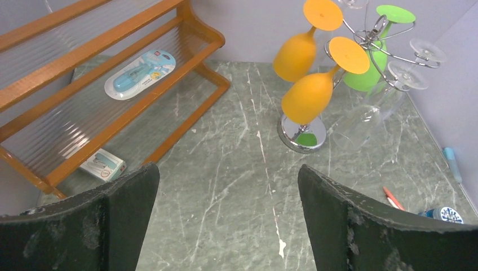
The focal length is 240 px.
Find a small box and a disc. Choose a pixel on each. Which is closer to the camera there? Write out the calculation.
Small box: pixel (103, 165), depth ≈ 50.8 cm
Disc: pixel (347, 53), depth ≈ 38.9 cm
Depths: 38.9 < 50.8
Closer: disc
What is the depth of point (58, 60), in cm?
33.0
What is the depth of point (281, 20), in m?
0.712
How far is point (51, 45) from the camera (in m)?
0.352
